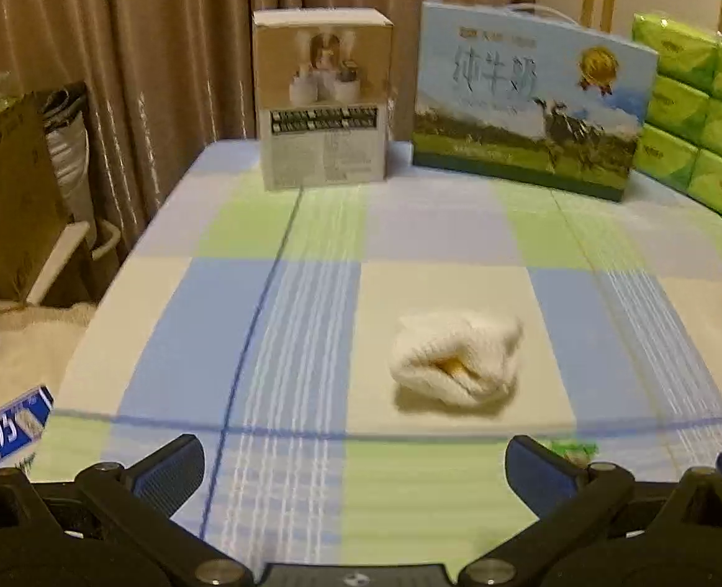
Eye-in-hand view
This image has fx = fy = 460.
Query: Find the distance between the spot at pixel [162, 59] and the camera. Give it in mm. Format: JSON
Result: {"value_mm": 1189}
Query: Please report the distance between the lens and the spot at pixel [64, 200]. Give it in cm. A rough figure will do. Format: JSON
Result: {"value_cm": 110}
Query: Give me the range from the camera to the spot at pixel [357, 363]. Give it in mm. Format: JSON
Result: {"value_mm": 301}
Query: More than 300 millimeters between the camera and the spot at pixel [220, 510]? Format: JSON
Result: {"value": false}
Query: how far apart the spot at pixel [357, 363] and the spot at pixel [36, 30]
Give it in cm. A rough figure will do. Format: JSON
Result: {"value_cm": 160}
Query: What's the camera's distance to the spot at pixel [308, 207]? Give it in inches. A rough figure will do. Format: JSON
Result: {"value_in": 18}
